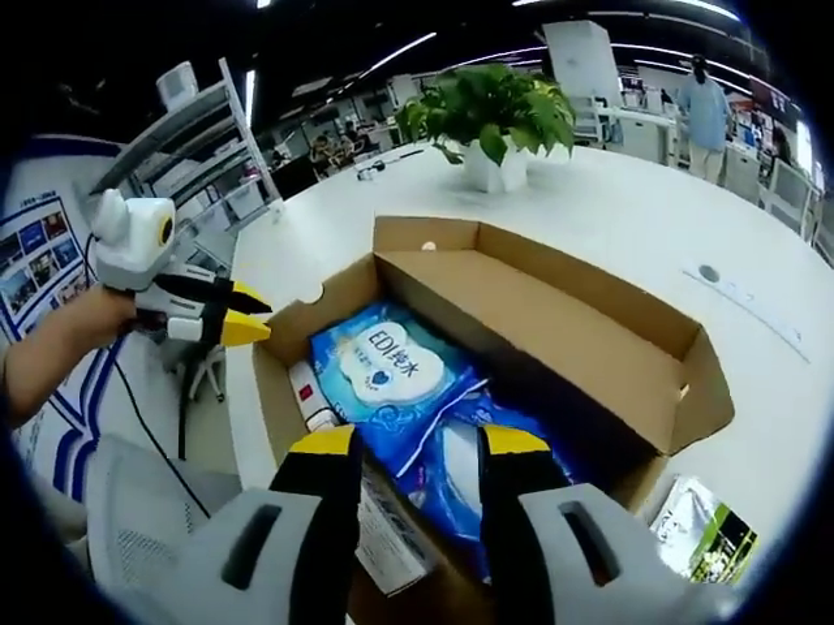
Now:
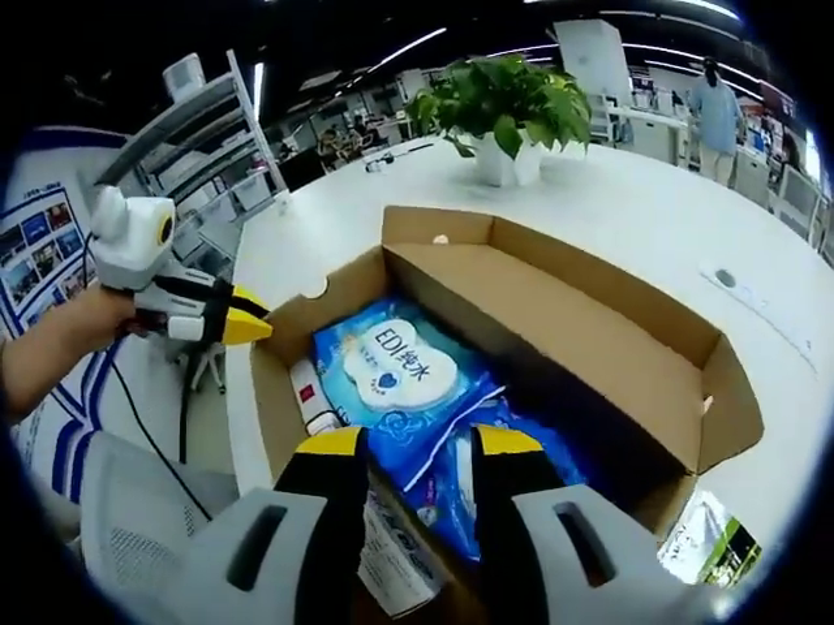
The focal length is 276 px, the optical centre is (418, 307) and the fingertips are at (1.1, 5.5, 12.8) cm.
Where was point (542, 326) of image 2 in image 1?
[525, 326]
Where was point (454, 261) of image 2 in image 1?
[442, 266]
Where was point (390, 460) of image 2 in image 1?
[383, 450]
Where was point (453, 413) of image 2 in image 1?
[440, 405]
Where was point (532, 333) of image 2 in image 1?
[513, 333]
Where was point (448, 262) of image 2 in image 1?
[437, 268]
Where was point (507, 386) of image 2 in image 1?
[489, 379]
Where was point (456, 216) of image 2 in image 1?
[444, 224]
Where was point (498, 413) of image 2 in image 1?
[480, 403]
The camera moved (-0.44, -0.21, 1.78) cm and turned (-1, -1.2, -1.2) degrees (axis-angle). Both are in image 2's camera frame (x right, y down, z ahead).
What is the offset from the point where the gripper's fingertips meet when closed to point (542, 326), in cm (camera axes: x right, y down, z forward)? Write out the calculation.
In image 1: (525, 326)
Lens distortion: too large to triangulate
Depth ≈ 15.5 cm
Right of the camera ≈ 7.6 cm
Down from the camera ≈ 1.1 cm
Offset = (right, down, depth) - fingertips = (7.6, 1.1, 15.5) - (1.1, 5.5, 12.8) = (6.5, -4.4, 2.7) cm
Between the fingers? no
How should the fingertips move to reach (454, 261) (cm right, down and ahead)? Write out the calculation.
In image 1: (442, 266)
Lens distortion: small
Corrected for the turn = (442, 266) rotated by (1, 1.2, 1.2) degrees = (449, 262)
Parallax in x = 449 - 454 = -5 px, too small to triangulate
Depth ≈ 24.6 cm
Right of the camera = (x - centre x) · depth / focal length = (454 - 418) · 24.6 / 276 = 3.2 cm
Down from the camera = (y - centre y) · depth / focal length = (261 - 307) · 24.6 / 276 = -4.1 cm
Offset = (right, down, depth) - fingertips = (3.2, -4.1, 24.6) - (1.1, 5.5, 12.8) = (2.1, -9.6, 11.8) cm
Between the fingers? no
